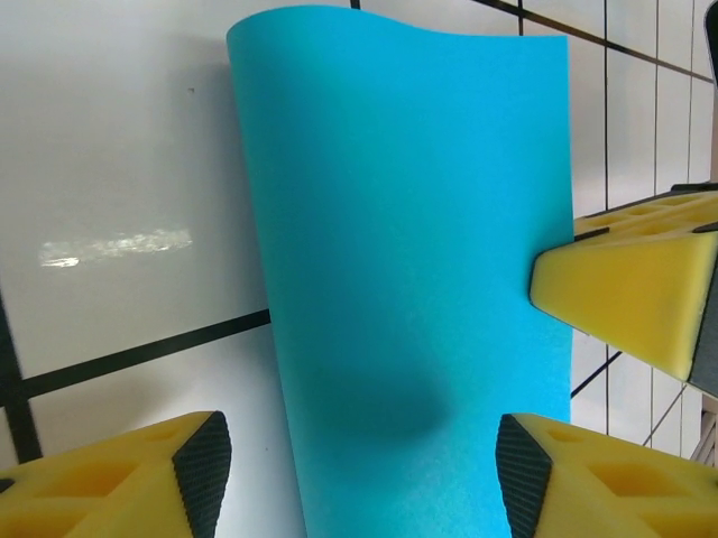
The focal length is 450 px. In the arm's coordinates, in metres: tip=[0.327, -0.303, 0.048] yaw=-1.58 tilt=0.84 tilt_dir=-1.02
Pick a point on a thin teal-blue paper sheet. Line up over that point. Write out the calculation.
Thin teal-blue paper sheet: at (407, 151)
Going straight down, the gripper lands at: (325, 416)
Error right in the image ≈ 0.012 m
Error up in the image ≈ 0.061 m
Image right, in the arm's axes = (cos(yaw), sin(yaw)) = (cos(-1.58), sin(-1.58)) = (-0.009, -1.000)
Image up, in the arm's axes = (-sin(yaw), cos(yaw)) = (1.000, -0.009)
Move = error right × image right + error up × image up = 0.012 × (-0.009, -1.000) + 0.061 × (1.000, -0.009) = (0.061, -0.013) m
Target = tip + move = (0.327, -0.303) + (0.061, -0.013) = (0.388, -0.316) m
Distance to move = √(0.061² + (-0.013)²) = 0.062 m
Lined up already (within 0.02 m)? 0.062 ≥ 0.02, so no
